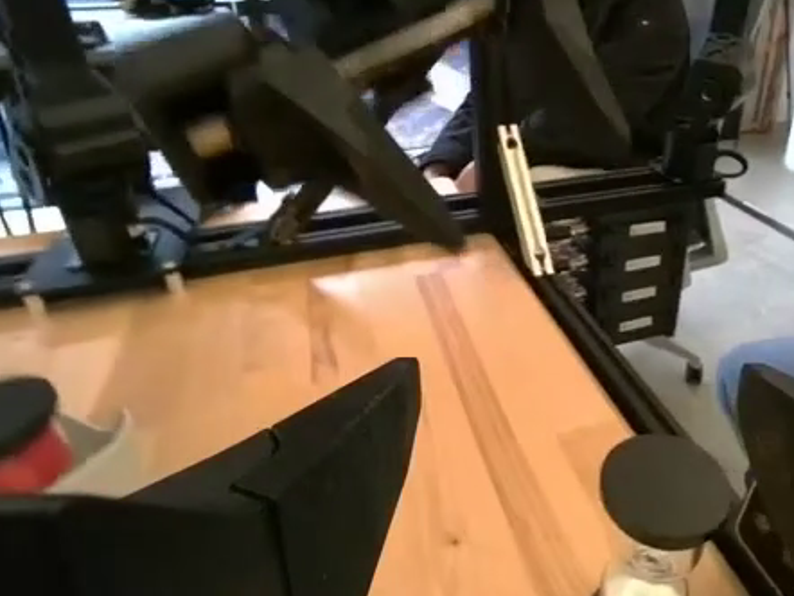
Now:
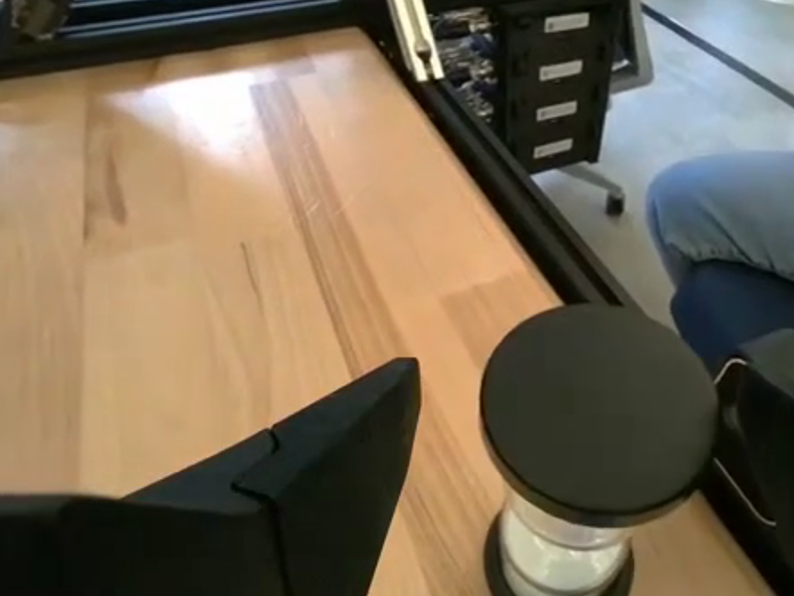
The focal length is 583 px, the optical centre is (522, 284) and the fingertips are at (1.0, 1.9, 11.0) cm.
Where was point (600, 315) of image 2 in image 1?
[667, 435]
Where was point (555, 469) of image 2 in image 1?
[642, 510]
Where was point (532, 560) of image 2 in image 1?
[619, 591]
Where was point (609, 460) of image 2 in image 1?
[670, 507]
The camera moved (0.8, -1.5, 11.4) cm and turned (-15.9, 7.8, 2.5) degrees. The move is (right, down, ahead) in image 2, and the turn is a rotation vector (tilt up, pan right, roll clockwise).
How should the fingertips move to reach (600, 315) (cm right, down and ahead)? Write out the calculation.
In image 1: (667, 435)
Lens distortion: small
Without the rotation = (667, 435) rotated by (15.9, -7.8, -2.5) degrees = (584, 264)
Disparity in y = 264 - 315 = -51 px
Pixels from centre = 264 - 284 = -20 px
Depth = (focal length * move down - pixels from centre * move ahead) / disparity = (583 * (-1.5) - (-20) * 11.4) / (-51) = (-874.5 - (-228)) / (-51) = -646.5 / (-51) = 12.7 cm
Right of the camera = (x - centre x) * depth / focal length = (600 - 522) * 12.7 / 583 = 1.7 cm
Down from the camera = (y - centre y) * depth / focal length = (315 - 284) * 12.7 / 583 = 0.7 cm
From the fingertips = (right, down, depth) - fingertips = (1.7, 0.7, 12.7) - (1.0, 1.9, 11.0) = (0.7, -1.2, 1.7) cm
Is that point where the fingertips would close? no
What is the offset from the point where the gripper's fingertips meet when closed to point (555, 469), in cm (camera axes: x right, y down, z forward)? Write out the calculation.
In image 1: (642, 510)
Lens distortion: small
Without the rotation = (642, 510) rotated by (15.9, -7.8, -2.5) degrees = (561, 332)
Disparity in y = 332 - 469 = -137 px
Pixels from centre = 332 - 284 = 48 px
Depth = (focal length * move down - pixels from centre * move ahead) / disparity = (583 * (-1.5) - 48 * 11.4) / (-137) = (-874.5 - 547.2) / (-137) = -1421.7 / (-137) = 10.4 cm
Right of the camera = (x - centre x) * depth / focal length = (555 - 522) * 10.4 / 583 = 0.6 cm
Down from the camera = (y - centre y) * depth / focal length = (469 - 284) * 10.4 / 583 = 3.3 cm
From the fingertips = (right, down, depth) - fingertips = (0.6, 3.3, 10.4) - (1.0, 1.9, 11.0) = (-0.4, 1.4, -0.6) cm
Is that point where the fingertips would close? maybe
